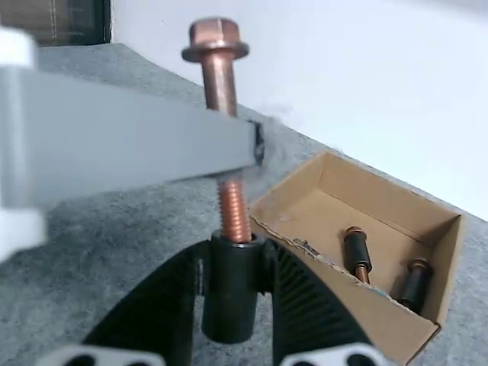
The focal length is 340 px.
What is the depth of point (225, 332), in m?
0.122
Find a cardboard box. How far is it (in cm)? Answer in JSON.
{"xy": [331, 194], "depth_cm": 39.2}
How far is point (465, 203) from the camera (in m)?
0.430
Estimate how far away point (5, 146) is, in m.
0.051
